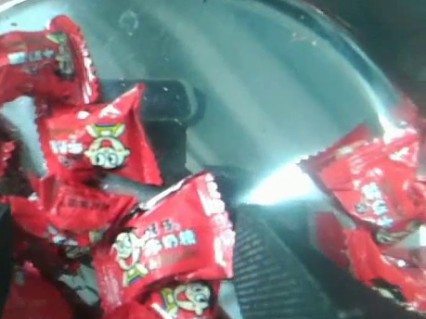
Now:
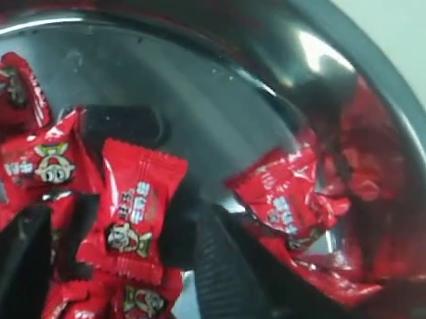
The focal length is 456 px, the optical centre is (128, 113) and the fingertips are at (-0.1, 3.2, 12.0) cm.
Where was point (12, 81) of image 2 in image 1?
[61, 48]
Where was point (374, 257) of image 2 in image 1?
out of view
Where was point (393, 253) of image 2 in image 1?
out of view
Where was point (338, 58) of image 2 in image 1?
out of view
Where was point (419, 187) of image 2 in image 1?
out of view
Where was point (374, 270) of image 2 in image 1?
out of view
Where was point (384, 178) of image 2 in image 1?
out of view
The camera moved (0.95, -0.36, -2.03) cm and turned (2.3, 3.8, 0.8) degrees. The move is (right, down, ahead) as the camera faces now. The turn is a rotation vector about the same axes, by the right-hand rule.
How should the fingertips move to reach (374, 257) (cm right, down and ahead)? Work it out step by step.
In image 1: out of view, so can't triangulate
Depth by eye ≈ 15.2 cm
Right of the camera = (x − centre x) × depth ÷ focal length = (374 − 128) × 15.2 ÷ 456 = 8.2 cm
Down from the camera = (y − centre y) × depth ÷ focal length = (257 − 113) × 15.2 ÷ 456 = 4.8 cm
Offset = (right, down, depth) − fingertips = (8.2, 4.8, 15.2) − (-0.1, 3.2, 12.0) = (8.3, 1.6, 3.2) cm
Between the fingers? no
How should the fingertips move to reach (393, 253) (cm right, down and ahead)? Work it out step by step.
In image 1: out of view, so can't triangulate
Depth by eye ≈ 14.6 cm
Right of the camera = (x − centre x) × depth ÷ focal length = (393 − 128) × 14.6 ÷ 456 = 8.5 cm
Down from the camera = (y − centre y) × depth ÷ focal length = (253 − 113) × 14.6 ÷ 456 = 4.5 cm
Offset = (right, down, depth) − fingertips = (8.5, 4.5, 14.6) − (-0.1, 3.2, 12.0) = (8.6, 1.3, 2.6) cm
Between the fingers? no
